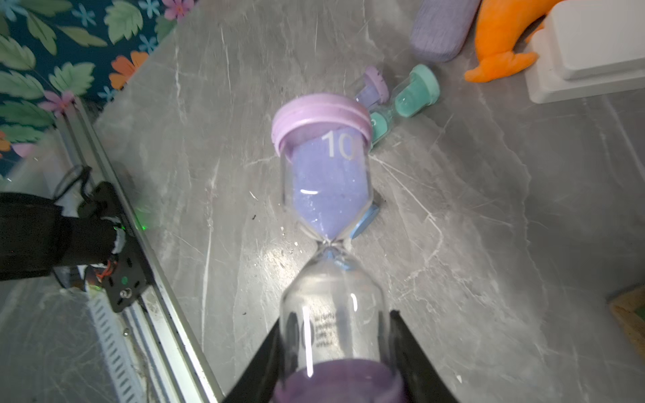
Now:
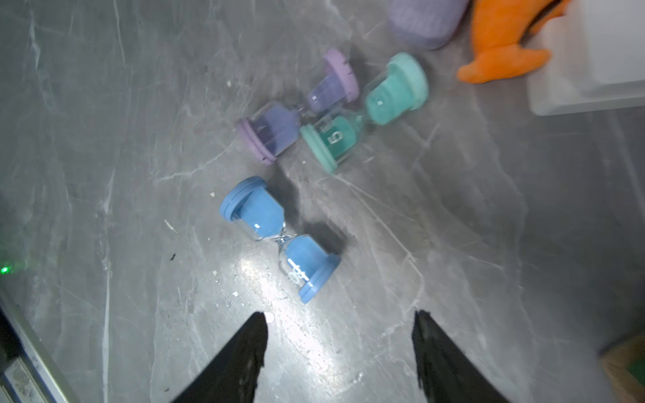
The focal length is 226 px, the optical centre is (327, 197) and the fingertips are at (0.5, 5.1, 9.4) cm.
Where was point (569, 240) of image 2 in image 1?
[572, 201]
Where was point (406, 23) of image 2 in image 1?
[423, 45]
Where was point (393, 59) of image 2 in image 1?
[413, 69]
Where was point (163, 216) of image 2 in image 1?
[249, 189]
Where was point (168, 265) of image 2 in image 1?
[250, 223]
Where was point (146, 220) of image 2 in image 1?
[237, 192]
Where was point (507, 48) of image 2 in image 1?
[502, 54]
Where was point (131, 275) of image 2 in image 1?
[226, 230]
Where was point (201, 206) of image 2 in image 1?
[275, 181]
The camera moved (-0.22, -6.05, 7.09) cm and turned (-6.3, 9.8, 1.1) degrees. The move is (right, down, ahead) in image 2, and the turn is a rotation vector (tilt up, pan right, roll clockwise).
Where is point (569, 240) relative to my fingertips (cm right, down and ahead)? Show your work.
In image 1: (572, 201)
Lens distortion: small
Without the rotation = (572, 201) rotated by (6.3, -9.8, -1.1) degrees = (501, 174)
Parallax in x = 501 - 569 = -68 px
Pixels from centre = 501 - 327 = 174 px
Depth = (focal length * move right - pixels from centre * move ahead) / parallax = (226 * (-0.22) - 174 * 7.09) / (-68) = (-49.72 - 1233.66) / (-68) = -1283.38 / (-68) = 18.9 cm
Right of the camera ≈ 20.2 cm
Down from the camera ≈ 3.3 cm
From the fingertips = (right, down, depth) - fingertips = (20.2, 3.3, 18.9) - (0.5, 5.1, 9.4) = (19.7, -1.8, 9.5) cm
Between the fingers? no
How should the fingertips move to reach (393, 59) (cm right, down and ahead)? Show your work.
In image 1: (413, 69)
Lens distortion: small
Without the rotation = (413, 69) rotated by (6.3, -9.8, -1.1) degrees = (373, 40)
Parallax in x = 373 - 393 = -20 px
Pixels from centre = 373 - 327 = 46 px
Depth = (focal length * move right - pixels from centre * move ahead) / parallax = (226 * (-0.22) - 46 * 7.09) / (-20) = (-49.72 - 326.14) / (-20) = -375.86 / (-20) = 18.8 cm
Right of the camera ≈ 5.4 cm
Down from the camera ≈ -10.7 cm
From the fingertips = (right, down, depth) - fingertips = (5.4, -10.7, 18.8) - (0.5, 5.1, 9.4) = (4.9, -15.8, 9.4) cm
Between the fingers? no
